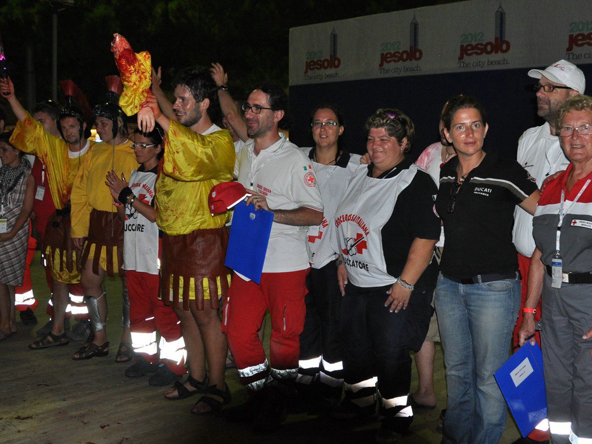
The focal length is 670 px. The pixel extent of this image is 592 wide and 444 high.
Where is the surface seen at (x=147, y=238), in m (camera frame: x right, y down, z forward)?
(-1.10, 0.13, 5.02)

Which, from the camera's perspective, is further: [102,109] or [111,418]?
[102,109]

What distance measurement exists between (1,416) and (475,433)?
307cm

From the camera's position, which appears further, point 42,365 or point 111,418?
point 42,365

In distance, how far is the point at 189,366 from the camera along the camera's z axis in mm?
4819

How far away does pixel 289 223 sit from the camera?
13.5 ft

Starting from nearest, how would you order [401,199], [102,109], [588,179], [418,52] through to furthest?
[588,179] < [401,199] < [102,109] < [418,52]

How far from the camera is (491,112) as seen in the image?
7.57 meters

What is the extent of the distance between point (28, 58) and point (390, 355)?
13.8m

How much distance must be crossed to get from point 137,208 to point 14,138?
1.81m

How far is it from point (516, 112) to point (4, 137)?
5323 millimetres

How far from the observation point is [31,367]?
548 cm

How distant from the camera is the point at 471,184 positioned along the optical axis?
342cm

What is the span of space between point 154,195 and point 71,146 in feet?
5.34

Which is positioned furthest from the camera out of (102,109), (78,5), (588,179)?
(78,5)

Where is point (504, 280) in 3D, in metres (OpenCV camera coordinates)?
(1.07, 0.30, 3.39)

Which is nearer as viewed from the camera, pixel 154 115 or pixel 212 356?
pixel 154 115

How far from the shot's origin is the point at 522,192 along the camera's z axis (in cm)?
337

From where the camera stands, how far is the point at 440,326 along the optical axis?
3.66 meters

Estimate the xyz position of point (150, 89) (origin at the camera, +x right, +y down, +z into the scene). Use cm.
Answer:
(-91, -83, 420)

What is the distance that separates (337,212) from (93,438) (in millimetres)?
2048

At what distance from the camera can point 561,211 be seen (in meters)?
3.15

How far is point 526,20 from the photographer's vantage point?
283 inches
